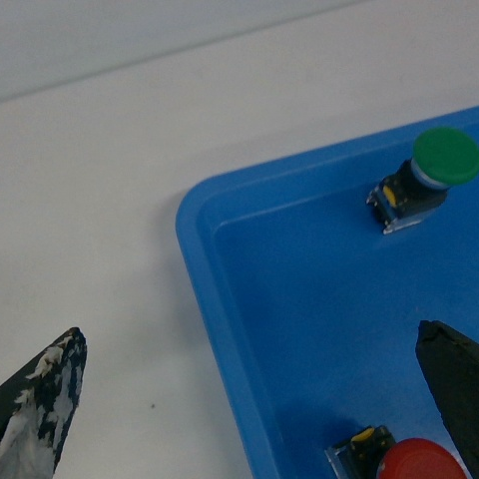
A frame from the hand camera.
Is the straight-line distance from the robot's fingertips to the shallow blue tray at [314, 301] more than 70 mm? -> yep
In the camera frame, which vertical direction should the end effector take to move toward the red button at [414, 458]: up or down? -> down
Is the red button at [414, 458] right or left of the gripper's fingertips from this viewpoint? -> right
versus the red button at [414, 458], is the shallow blue tray at [314, 301] farther or closer in camera depth? -> farther
